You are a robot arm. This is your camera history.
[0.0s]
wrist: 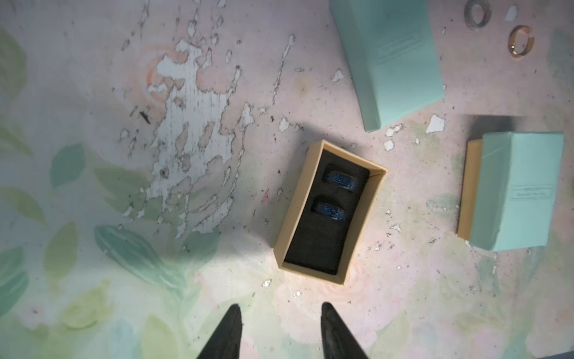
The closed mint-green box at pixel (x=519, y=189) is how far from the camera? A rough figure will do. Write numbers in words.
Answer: fourteen centimetres
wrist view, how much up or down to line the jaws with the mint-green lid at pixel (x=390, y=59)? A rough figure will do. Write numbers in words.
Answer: up by ten centimetres
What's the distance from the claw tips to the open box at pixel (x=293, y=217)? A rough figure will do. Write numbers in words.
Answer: five centimetres
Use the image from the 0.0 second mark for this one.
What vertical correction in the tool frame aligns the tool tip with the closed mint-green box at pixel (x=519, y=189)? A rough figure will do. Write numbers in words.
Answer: up by three centimetres
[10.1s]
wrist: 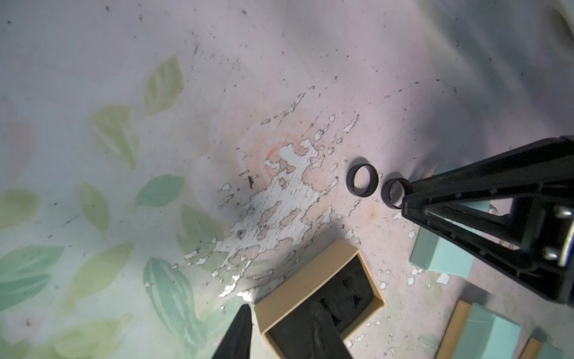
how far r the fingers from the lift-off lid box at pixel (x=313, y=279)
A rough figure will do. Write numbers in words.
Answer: four centimetres
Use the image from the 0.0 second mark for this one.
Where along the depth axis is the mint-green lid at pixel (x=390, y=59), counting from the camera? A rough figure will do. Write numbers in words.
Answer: twelve centimetres
